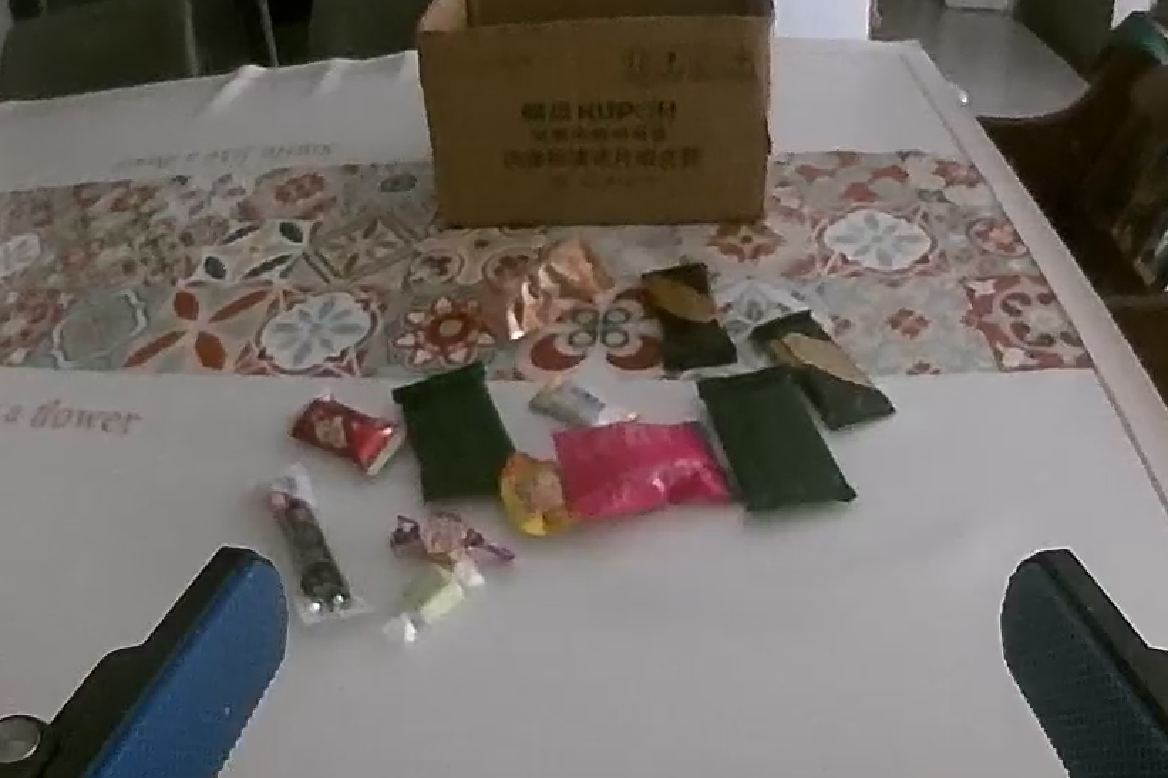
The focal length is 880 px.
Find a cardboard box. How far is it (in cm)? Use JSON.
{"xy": [579, 94], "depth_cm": 55.3}
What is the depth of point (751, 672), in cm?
32.0
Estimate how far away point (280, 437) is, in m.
0.443
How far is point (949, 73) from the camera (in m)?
2.939
